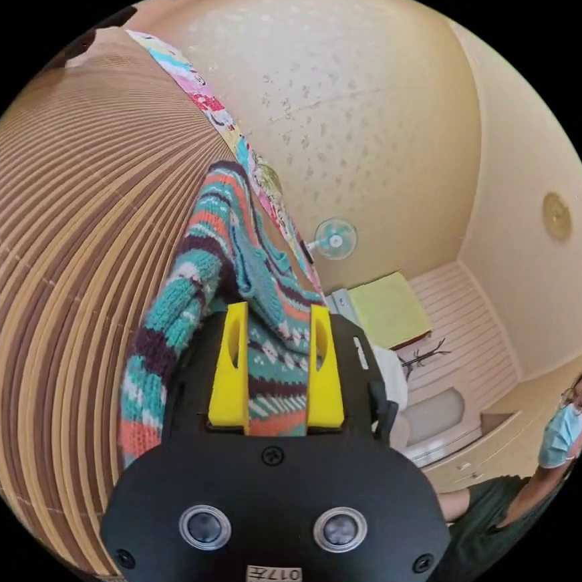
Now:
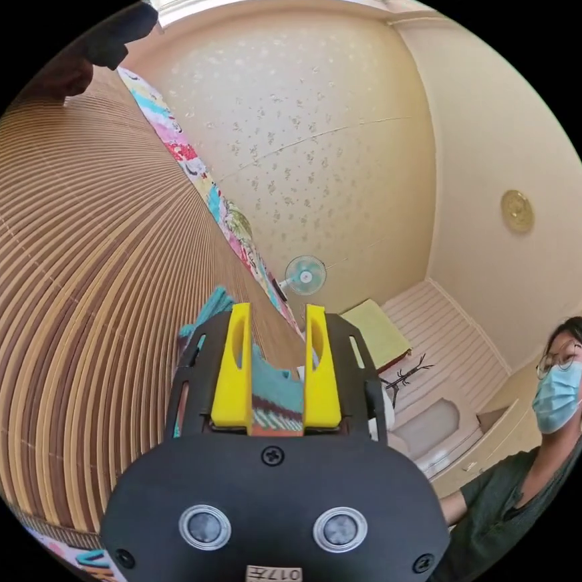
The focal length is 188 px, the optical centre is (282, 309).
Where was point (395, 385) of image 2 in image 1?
[409, 364]
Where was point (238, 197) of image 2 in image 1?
[268, 151]
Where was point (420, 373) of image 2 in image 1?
[436, 358]
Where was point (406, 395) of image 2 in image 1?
[419, 376]
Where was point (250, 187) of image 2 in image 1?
[282, 141]
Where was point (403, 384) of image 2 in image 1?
[417, 365]
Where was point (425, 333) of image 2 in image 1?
[448, 317]
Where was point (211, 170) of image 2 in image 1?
[239, 123]
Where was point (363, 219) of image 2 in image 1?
[400, 187]
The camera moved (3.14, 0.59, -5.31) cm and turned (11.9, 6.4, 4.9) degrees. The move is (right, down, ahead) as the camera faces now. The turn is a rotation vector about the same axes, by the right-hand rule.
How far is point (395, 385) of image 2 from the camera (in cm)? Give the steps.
Match in image 1: (409, 364)
Lens distortion: too large to triangulate
Depth by eye ~ 250.5 cm
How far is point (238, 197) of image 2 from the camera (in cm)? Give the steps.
Match in image 1: (268, 151)
Lens distortion: too large to triangulate
Depth by eye ~ 156.2 cm
